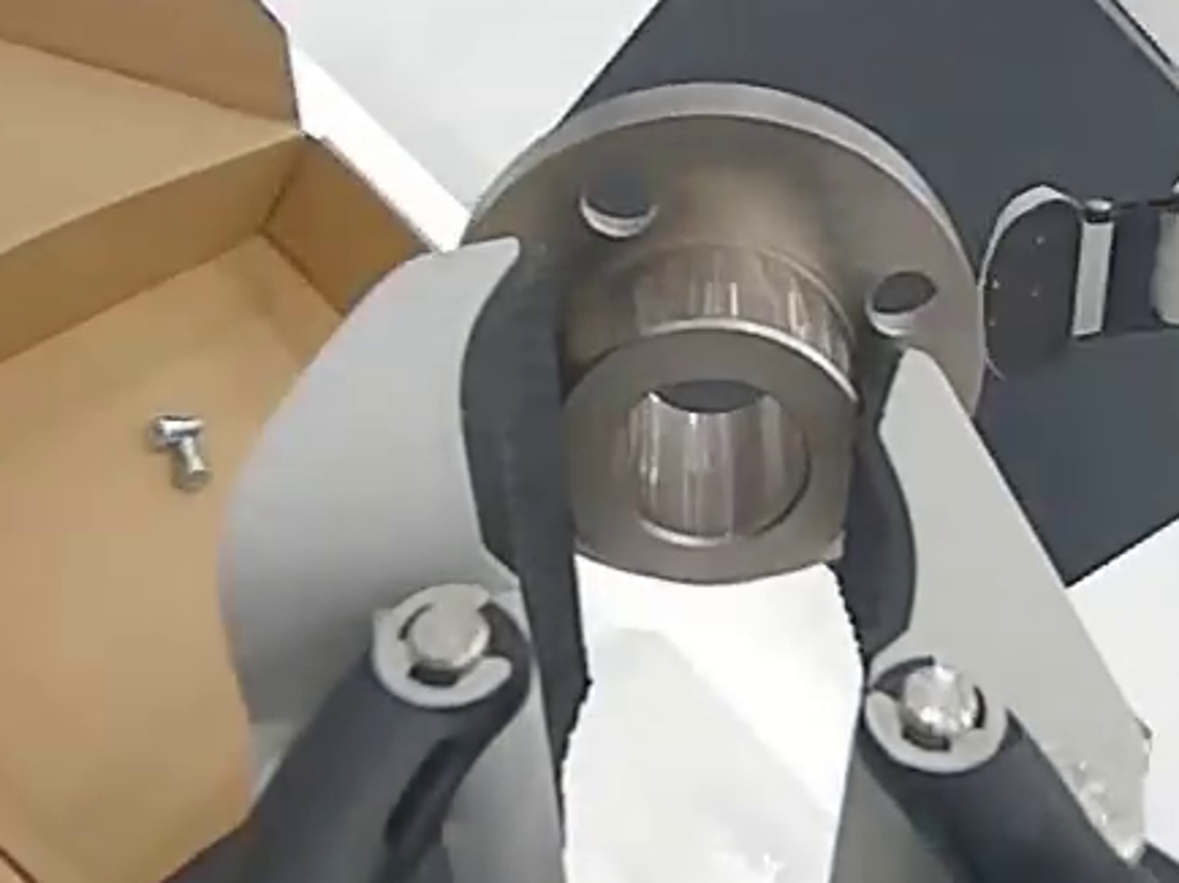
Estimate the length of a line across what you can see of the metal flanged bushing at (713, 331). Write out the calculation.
True size ≈ 4.4 cm
Edges: (564, 382), (960, 248)
Size in the image = √((960 - 564)² + (382 - 248)²) = 418 px
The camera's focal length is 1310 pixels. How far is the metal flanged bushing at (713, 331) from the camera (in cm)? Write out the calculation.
Depth = focal length × true size / size in the image = 1310 × 4.4 / 418 = 13.8 cm
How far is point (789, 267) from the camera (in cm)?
13.6
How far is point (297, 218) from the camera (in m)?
0.621
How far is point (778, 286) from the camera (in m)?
0.133
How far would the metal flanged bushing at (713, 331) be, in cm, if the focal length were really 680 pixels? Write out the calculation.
Depth = focal length × true size / size in the image = 680 × 4.4 / 418 = 7.2 cm
